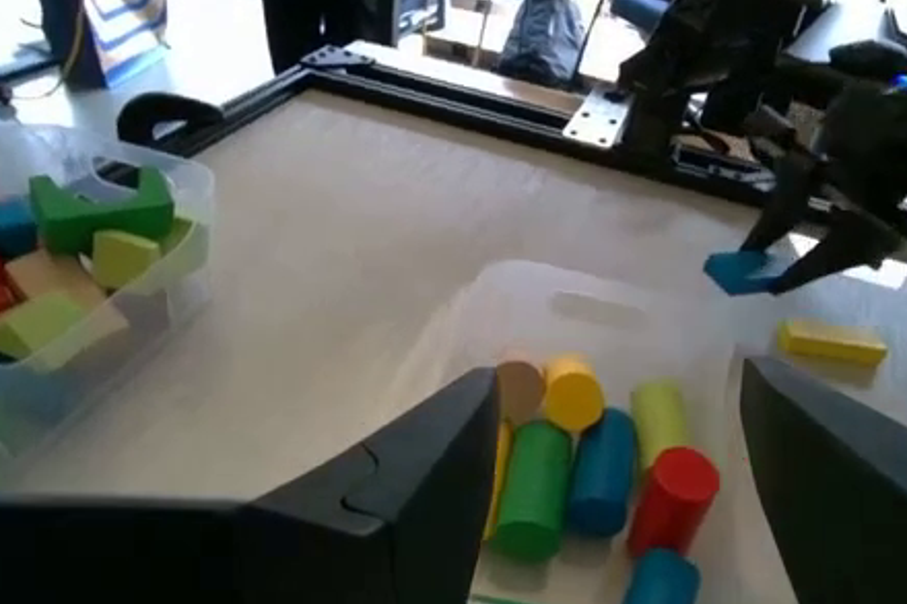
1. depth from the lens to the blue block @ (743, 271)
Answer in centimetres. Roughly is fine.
Roughly 47 centimetres.
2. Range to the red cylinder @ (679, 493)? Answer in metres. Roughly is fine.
It's about 0.28 metres away.
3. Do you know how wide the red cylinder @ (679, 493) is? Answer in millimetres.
It's about 27 millimetres across.
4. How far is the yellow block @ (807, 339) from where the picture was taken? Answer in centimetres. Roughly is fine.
47 centimetres from the camera.
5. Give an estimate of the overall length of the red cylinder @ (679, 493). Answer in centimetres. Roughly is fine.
Looks like 5 centimetres.
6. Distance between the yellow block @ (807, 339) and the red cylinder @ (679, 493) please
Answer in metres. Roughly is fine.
Roughly 0.24 metres in a straight line.
